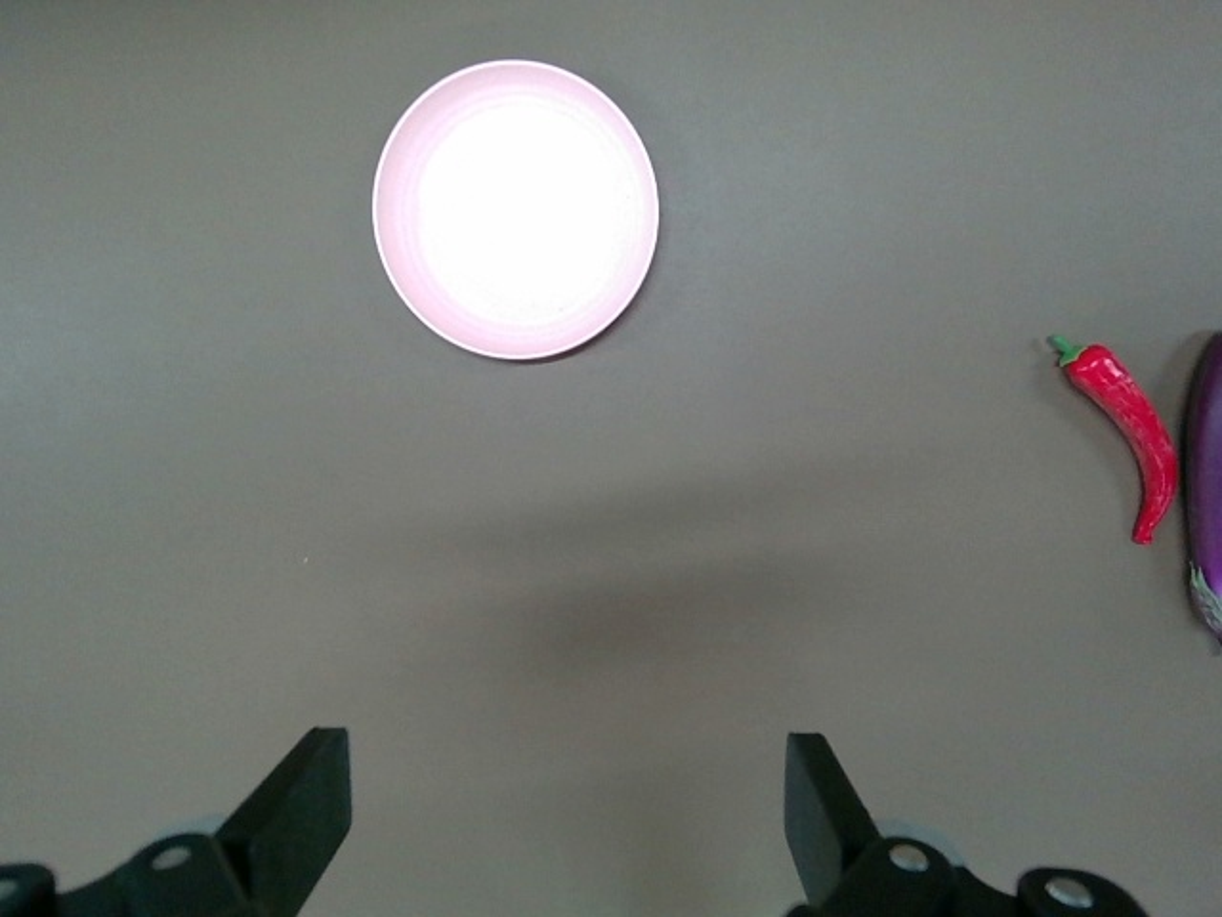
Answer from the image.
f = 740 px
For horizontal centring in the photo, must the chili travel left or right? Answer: left
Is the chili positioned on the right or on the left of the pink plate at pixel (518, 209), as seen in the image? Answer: right
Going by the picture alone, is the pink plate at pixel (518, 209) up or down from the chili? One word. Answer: up
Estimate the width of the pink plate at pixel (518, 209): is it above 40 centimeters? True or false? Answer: false
